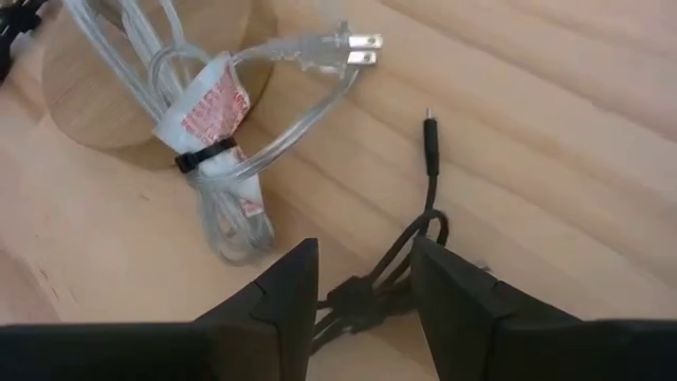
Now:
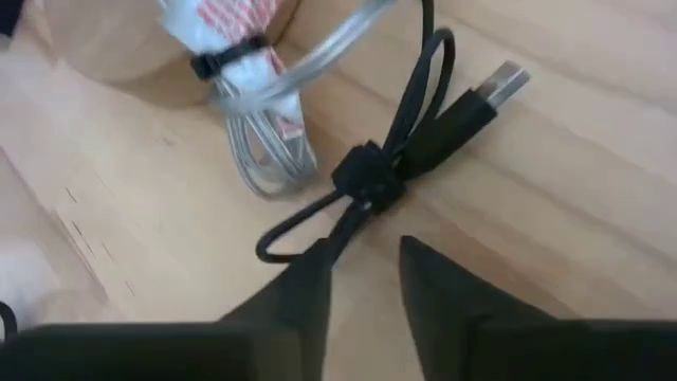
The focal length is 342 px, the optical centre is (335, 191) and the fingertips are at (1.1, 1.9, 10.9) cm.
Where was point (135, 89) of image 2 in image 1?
[117, 153]
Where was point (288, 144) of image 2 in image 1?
[250, 220]
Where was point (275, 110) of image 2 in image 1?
[239, 194]
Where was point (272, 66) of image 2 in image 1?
[237, 159]
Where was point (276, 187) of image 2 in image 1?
[239, 255]
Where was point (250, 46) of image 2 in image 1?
[220, 146]
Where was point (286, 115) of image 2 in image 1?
[248, 198]
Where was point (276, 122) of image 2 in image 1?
[240, 202]
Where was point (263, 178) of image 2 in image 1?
[228, 247]
